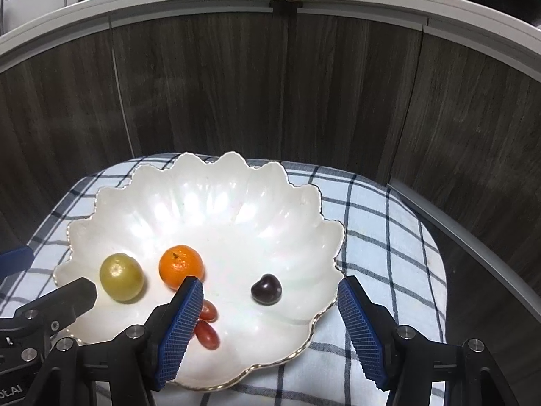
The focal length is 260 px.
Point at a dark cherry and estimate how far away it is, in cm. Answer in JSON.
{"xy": [266, 289], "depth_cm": 23.3}
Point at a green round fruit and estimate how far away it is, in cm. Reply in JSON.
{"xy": [121, 277], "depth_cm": 21.2}
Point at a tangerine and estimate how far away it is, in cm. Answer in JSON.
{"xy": [181, 265], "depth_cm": 23.5}
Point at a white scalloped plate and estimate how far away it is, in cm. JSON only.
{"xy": [223, 206], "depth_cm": 33.2}
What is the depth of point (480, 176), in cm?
33.4
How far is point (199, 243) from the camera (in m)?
0.302
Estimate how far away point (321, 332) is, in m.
0.225
